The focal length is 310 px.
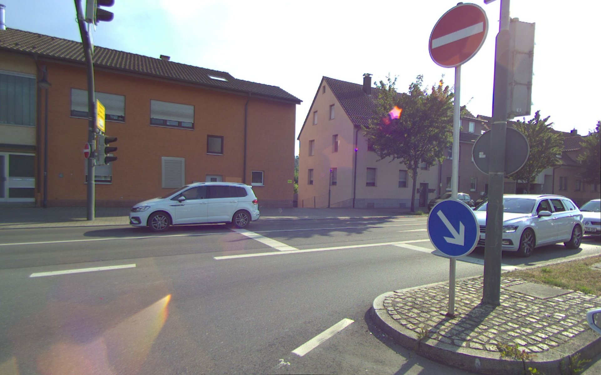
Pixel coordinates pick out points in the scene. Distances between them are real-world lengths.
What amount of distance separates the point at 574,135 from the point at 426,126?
114 feet

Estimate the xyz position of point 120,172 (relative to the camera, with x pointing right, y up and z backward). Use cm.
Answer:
(-960, 90, -1623)

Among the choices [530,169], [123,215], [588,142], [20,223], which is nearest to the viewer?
[20,223]

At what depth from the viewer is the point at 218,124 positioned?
18653mm

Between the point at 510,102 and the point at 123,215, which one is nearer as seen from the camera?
the point at 510,102

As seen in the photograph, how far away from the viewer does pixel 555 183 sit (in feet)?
119

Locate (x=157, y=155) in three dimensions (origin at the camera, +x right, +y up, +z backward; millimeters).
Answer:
(-8052, 1844, -17119)

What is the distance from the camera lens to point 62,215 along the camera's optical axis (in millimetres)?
12791

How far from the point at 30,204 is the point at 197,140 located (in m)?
8.26

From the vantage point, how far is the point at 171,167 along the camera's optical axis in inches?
697

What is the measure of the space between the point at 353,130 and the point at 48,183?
18.5 meters

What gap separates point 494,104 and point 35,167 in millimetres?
18477

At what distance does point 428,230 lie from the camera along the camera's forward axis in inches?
139

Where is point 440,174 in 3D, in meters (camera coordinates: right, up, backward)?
(12.44, 1.33, -27.78)

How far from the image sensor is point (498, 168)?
11.7ft

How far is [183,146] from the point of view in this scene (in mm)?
17730

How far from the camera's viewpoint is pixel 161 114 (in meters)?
17.2

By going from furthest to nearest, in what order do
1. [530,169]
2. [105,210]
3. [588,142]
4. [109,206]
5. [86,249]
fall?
[588,142] > [530,169] > [109,206] > [105,210] > [86,249]

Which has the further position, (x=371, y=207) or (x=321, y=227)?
(x=371, y=207)

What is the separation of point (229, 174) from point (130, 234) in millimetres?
10130

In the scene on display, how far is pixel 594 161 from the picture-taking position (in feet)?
109

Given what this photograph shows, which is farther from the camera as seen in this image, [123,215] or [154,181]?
[154,181]

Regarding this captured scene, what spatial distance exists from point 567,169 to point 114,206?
155 ft
